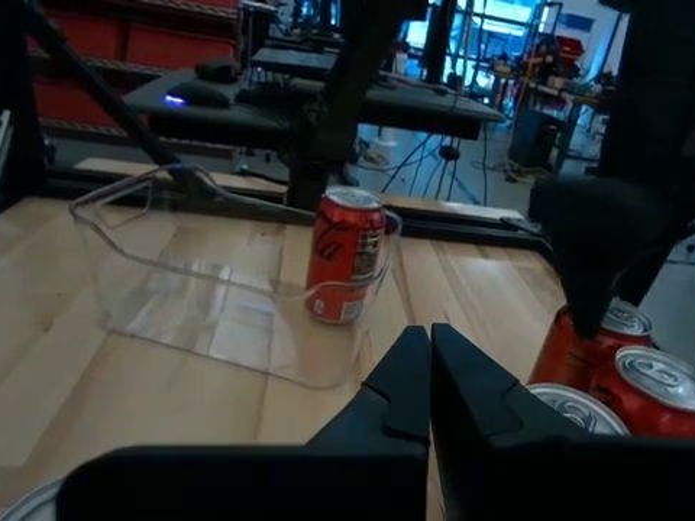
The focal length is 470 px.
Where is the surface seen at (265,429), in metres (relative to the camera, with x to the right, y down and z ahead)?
(-0.059, 0.122, 0.343)

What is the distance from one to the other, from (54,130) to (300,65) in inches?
91.07

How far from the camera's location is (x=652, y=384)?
24.6 centimetres

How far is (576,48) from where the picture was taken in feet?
14.296

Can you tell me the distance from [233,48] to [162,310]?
2.481 metres

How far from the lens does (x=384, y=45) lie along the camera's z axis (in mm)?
518

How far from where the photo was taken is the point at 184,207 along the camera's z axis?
0.656 m

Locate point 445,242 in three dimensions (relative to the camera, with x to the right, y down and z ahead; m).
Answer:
(0.145, -0.027, 0.694)

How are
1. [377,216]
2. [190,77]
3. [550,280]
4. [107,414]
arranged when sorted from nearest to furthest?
[107,414] → [377,216] → [550,280] → [190,77]

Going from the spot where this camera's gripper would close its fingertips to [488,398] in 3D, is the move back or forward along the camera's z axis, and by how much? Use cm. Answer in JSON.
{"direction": "back", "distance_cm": 4.0}

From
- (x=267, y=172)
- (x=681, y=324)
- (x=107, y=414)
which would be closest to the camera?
(x=107, y=414)

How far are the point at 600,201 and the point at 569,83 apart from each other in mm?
4882

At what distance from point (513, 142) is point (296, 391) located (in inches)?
193.55

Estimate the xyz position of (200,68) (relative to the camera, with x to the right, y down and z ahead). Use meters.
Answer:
(-0.381, -0.499, 1.246)

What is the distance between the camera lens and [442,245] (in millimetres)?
687

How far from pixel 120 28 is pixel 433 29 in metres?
1.855

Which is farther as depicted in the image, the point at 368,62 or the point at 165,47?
the point at 165,47

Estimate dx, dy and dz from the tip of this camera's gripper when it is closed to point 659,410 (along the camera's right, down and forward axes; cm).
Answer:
(14.6, 5.9, 12.7)

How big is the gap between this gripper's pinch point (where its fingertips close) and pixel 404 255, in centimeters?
53.3

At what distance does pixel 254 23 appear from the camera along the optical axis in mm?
2503

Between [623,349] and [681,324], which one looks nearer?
[623,349]

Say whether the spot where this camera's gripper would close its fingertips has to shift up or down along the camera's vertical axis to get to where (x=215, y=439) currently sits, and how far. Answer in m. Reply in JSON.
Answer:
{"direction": "down", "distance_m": 0.105}

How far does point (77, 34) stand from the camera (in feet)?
8.050

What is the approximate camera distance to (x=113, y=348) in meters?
0.397

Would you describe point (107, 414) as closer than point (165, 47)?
Yes

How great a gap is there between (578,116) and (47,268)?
504.7 centimetres

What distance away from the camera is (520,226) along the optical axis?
0.754 metres
